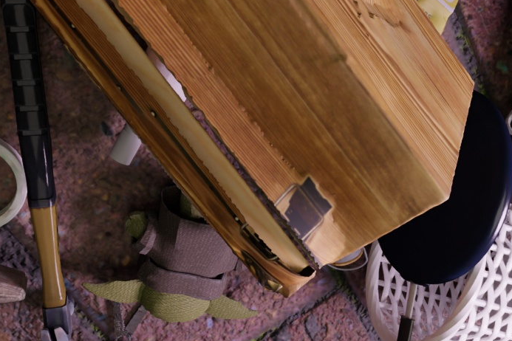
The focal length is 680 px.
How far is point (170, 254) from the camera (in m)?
0.643
